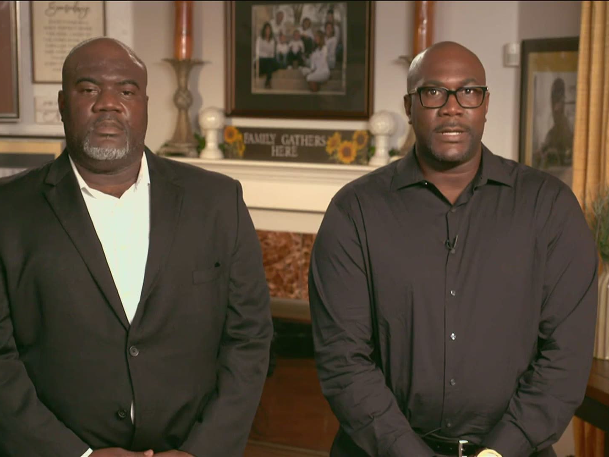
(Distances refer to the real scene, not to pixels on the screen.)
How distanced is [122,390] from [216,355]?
0.25 m

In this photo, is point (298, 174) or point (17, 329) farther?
point (298, 174)

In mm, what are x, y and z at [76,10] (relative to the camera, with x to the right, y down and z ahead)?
(-1127, -1077, 4266)

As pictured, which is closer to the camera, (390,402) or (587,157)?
(390,402)

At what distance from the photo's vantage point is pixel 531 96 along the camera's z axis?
470cm

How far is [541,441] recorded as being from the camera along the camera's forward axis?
205 centimetres

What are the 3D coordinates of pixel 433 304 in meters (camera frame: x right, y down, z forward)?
(0.30, 0.18, 2.05)

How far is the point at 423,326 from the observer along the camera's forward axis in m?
2.05

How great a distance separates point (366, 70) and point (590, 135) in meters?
1.93

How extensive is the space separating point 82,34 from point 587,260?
9.90ft

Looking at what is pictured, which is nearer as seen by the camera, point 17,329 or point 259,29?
point 17,329

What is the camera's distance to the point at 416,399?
205 centimetres

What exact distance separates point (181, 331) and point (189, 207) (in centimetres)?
29

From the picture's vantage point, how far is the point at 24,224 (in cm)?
191

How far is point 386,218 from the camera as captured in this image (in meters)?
2.12

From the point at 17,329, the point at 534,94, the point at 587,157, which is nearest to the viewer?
the point at 17,329

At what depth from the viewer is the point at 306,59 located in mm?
5324

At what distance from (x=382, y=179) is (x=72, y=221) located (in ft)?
2.52

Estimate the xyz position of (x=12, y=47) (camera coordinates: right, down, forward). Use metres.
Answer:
(-1.39, -0.86, 4.10)

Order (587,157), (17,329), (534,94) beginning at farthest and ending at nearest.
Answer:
1. (534,94)
2. (587,157)
3. (17,329)

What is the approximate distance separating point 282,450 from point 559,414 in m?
2.16

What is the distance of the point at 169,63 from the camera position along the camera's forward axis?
18.2ft

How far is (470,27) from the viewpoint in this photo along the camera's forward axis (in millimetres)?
4948
